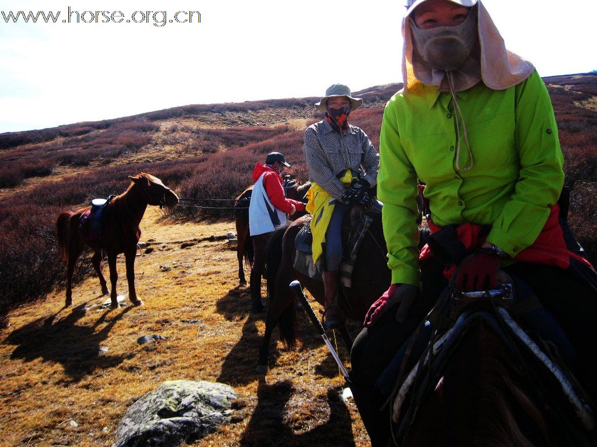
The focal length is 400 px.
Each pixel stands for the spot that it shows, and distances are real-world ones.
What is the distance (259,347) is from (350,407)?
1.39 metres

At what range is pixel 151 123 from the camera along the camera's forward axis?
35094 millimetres

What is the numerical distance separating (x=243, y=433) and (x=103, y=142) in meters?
31.1

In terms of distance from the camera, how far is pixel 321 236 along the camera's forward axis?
3467 mm

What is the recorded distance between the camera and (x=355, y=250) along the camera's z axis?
3.39 meters

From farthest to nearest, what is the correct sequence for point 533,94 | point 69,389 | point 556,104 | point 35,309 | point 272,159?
point 556,104 → point 35,309 → point 272,159 → point 69,389 → point 533,94

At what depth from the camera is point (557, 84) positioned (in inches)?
1542

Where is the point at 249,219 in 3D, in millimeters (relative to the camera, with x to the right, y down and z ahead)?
(-744, -67, 6051)

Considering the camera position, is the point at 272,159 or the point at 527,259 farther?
the point at 272,159

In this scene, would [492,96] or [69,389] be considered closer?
[492,96]

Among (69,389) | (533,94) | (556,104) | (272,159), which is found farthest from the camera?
(556,104)

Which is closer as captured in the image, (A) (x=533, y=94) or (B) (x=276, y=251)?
(A) (x=533, y=94)

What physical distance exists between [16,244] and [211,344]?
23.1ft

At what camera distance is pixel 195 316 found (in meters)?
6.03

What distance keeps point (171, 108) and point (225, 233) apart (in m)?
37.2

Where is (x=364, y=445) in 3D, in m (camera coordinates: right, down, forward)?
(0.51, 1.73, 3.07)

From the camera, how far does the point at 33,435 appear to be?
11.4ft

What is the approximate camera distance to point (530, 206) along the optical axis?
4.85 ft

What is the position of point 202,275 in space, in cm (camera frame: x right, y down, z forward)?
(-195, 104, 801)

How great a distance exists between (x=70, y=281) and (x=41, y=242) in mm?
3279

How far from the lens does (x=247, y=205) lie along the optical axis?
7.51 m

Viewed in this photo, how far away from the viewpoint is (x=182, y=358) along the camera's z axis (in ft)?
15.6

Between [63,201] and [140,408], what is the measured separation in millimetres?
15890
